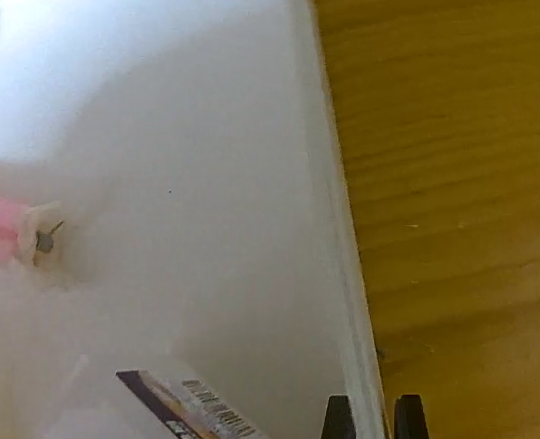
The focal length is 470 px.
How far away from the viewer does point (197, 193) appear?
0.478ft

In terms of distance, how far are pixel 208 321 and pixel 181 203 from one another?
0.122 feet

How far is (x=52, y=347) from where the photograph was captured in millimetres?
149

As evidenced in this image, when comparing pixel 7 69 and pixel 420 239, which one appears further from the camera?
pixel 7 69

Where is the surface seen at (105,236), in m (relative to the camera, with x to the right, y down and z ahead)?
(-0.055, 0.004, 0.151)

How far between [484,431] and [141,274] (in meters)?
0.11

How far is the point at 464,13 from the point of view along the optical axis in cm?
13.5

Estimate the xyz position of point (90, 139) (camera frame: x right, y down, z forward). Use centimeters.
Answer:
(-6.6, -3.0, 16.2)

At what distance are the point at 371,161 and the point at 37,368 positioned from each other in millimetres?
132

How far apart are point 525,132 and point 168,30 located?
128mm

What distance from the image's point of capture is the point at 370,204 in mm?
130

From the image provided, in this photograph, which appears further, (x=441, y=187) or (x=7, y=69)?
(x=7, y=69)

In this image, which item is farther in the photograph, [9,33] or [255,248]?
[9,33]

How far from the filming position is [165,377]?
0.13 m

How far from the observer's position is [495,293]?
0.12m

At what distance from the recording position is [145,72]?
0.16 meters

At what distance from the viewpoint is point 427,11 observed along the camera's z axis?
139 millimetres

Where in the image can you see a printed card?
[201, 426]
